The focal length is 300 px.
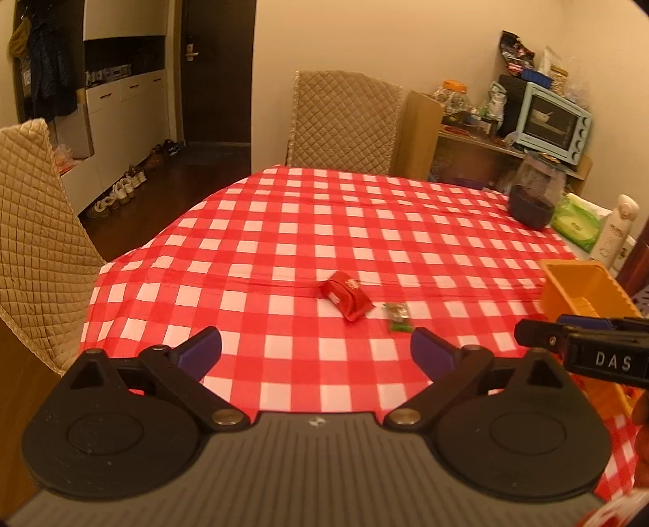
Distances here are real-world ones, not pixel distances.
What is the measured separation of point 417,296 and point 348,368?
0.464 feet

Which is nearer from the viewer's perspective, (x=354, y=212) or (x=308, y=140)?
(x=354, y=212)

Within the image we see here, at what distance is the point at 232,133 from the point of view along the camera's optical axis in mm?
2850

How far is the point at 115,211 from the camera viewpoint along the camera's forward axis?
1.834m

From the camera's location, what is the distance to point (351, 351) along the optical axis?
0.980 feet

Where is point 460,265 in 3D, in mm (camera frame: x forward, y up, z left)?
(430, -14, -223)

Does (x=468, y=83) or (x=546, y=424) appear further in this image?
(x=468, y=83)

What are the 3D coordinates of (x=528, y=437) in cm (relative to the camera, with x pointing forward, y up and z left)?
(4.3, -3.8, -4.5)

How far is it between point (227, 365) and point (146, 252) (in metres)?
0.228

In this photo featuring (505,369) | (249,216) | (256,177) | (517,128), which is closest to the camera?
(505,369)

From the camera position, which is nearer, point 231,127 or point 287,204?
point 287,204

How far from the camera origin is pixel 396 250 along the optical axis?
445 millimetres

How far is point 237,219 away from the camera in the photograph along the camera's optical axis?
475mm

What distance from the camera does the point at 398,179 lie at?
66.6 centimetres

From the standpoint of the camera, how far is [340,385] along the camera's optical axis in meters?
0.267

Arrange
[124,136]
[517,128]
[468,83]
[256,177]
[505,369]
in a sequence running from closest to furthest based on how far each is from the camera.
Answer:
[505,369] < [256,177] < [517,128] < [468,83] < [124,136]

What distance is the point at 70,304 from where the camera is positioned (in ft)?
2.109

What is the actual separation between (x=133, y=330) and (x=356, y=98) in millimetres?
1110

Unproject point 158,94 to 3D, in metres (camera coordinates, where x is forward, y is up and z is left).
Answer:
(2.278, 1.525, 1.490)

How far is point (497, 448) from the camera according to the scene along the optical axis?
0.043 m

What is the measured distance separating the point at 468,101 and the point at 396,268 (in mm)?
1151

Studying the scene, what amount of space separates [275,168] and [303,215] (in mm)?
212

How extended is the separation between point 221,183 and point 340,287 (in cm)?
215.4
